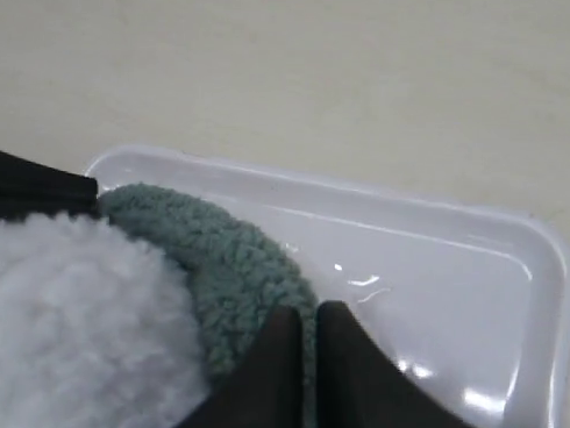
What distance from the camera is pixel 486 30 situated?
30.6cm

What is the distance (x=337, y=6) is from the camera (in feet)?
1.096

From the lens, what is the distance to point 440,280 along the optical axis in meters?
0.270

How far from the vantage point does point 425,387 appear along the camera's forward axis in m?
0.257

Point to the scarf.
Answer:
(228,258)

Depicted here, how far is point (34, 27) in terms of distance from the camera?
1.277 ft

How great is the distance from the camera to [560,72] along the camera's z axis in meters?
0.289

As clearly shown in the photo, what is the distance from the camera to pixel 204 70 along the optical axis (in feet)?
1.125

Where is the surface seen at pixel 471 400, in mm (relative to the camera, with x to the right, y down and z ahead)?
(81, 81, 251)

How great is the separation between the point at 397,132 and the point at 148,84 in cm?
15.5

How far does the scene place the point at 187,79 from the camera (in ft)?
1.127

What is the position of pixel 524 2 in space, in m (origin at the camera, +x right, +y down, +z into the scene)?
(0.126, -0.112, 0.306)

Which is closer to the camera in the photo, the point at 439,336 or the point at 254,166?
the point at 439,336

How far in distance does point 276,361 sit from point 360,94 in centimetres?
24.2

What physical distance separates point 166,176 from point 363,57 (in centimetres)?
12.9

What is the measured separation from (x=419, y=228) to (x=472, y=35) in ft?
0.365
